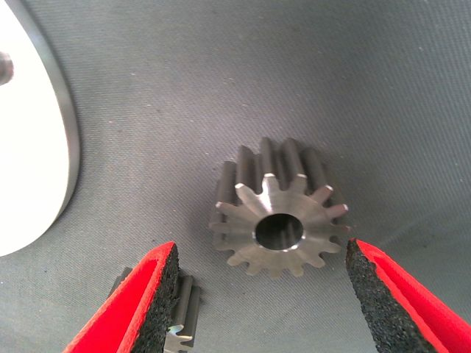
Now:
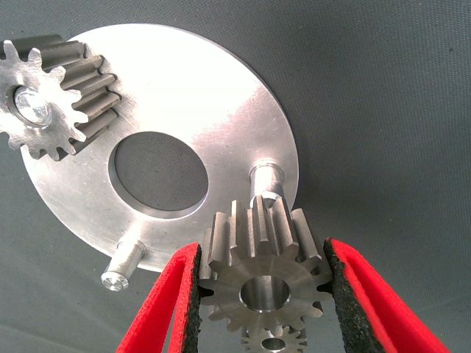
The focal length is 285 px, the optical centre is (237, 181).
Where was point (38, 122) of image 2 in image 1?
out of view
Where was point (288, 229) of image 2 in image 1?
on the gripper
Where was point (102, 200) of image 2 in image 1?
out of view
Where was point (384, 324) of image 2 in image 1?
on the gripper
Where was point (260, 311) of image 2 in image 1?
moved
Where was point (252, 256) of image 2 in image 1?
moved
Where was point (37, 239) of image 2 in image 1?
out of view
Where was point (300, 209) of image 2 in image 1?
on the gripper
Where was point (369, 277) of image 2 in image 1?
on the gripper
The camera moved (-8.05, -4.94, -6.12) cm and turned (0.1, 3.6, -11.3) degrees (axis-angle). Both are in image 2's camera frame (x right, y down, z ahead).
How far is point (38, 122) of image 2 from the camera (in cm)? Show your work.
Same point in image 1: out of view, so can't triangulate
Depth: about 9.6 cm
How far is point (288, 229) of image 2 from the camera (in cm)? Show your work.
Same point in image 1: it moves with the camera, so can't triangulate
Depth: about 8.2 cm
